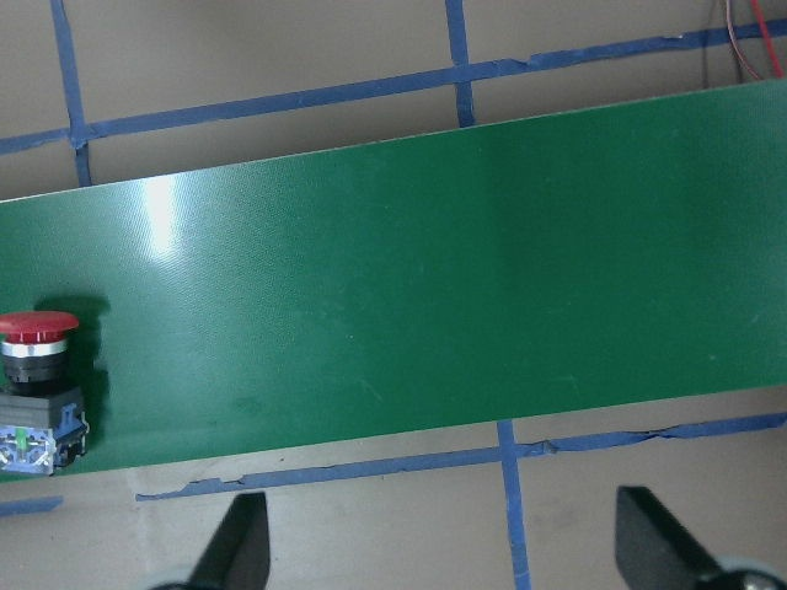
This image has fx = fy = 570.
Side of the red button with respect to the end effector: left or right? Left.
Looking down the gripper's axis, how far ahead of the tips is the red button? Approx. 12.1 cm.
